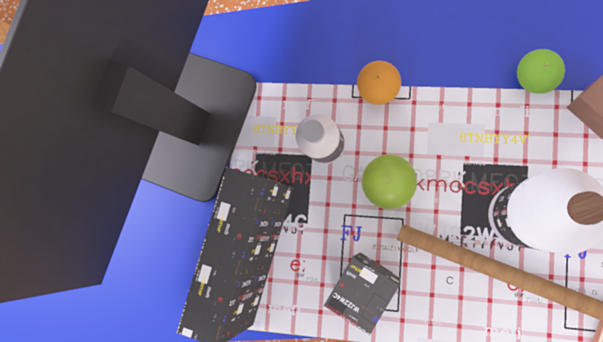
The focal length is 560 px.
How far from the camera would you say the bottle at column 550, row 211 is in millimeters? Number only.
542

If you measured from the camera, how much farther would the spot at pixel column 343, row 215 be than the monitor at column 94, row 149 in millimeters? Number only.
180

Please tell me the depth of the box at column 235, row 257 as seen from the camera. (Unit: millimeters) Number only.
703

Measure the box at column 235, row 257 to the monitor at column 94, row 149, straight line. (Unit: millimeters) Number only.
214

